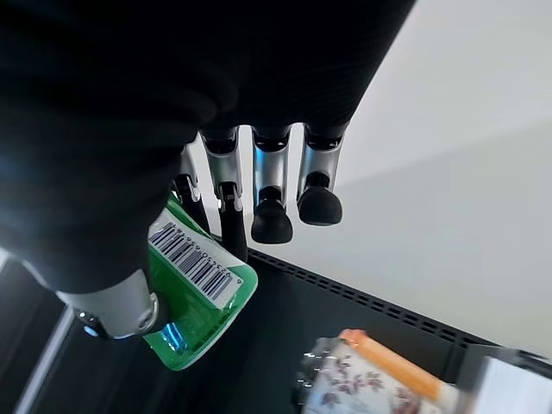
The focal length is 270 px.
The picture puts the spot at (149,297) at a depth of 9.6 centimetres.
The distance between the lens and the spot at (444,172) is 48.3 centimetres.
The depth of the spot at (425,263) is 46.4 centimetres.
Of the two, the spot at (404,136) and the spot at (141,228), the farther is the spot at (404,136).
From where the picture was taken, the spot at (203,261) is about 12.6 centimetres away.
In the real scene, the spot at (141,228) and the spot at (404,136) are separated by 57.2 centimetres, point to point.
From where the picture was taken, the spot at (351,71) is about 6.7 centimetres away.
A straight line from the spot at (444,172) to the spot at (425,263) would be 16.6 centimetres long.
